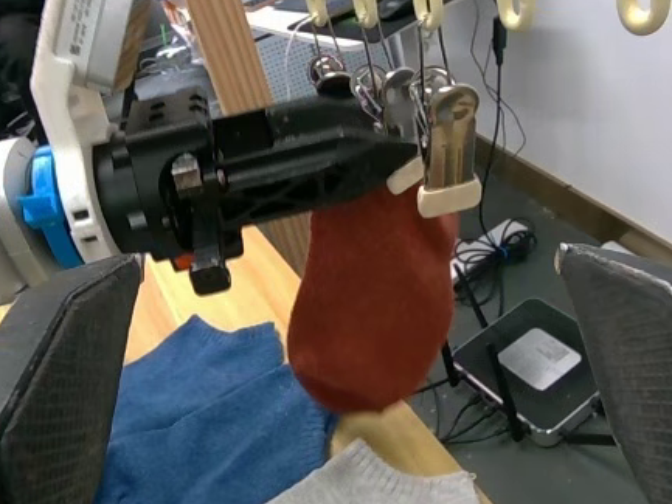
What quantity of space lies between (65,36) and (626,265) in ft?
0.582

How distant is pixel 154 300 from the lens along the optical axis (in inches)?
22.82

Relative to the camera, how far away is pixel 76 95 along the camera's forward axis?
0.201 m

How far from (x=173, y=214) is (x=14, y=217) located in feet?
0.189

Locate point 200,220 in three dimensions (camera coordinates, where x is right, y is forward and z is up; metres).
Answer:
(-0.049, 0.219, 0.011)

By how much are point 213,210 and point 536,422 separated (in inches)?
40.49

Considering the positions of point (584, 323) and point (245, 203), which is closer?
point (584, 323)

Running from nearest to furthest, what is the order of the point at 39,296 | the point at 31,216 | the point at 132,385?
1. the point at 39,296
2. the point at 31,216
3. the point at 132,385

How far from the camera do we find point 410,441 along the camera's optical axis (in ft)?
1.211

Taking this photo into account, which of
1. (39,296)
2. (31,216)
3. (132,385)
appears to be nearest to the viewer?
(39,296)

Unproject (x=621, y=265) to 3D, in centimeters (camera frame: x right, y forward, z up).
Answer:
(4.2, 9.1, -0.2)

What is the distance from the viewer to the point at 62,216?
0.214 metres

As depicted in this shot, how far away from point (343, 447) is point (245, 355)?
0.126m

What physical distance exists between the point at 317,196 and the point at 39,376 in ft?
0.543

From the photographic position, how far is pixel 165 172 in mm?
213

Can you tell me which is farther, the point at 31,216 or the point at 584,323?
the point at 31,216

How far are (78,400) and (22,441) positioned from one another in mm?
13

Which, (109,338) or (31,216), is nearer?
(109,338)

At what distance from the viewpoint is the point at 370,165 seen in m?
0.226

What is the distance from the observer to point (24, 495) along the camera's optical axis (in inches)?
2.54

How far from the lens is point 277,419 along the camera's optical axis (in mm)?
407

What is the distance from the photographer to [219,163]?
21.8 centimetres

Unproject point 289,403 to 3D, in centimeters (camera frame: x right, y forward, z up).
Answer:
(-3.1, 41.5, -10.1)
